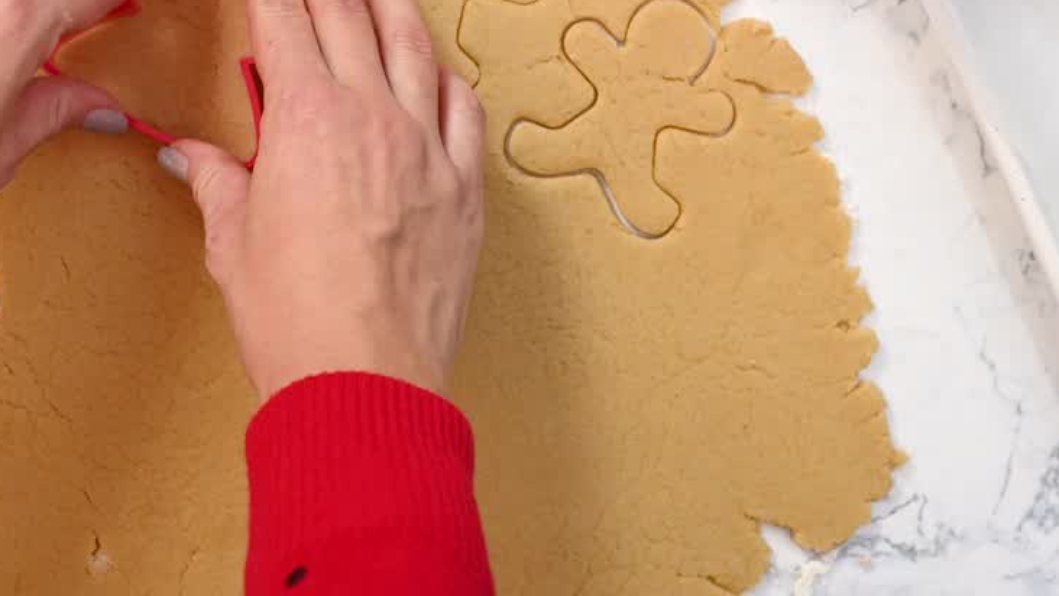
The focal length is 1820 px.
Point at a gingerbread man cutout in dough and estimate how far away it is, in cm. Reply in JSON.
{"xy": [631, 109], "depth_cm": 73.1}
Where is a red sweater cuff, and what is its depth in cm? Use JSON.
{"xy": [362, 491], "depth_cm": 56.5}
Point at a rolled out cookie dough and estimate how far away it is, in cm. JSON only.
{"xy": [559, 292], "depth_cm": 72.3}
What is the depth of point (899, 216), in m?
0.74
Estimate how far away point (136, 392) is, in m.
0.71
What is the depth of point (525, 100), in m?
0.73
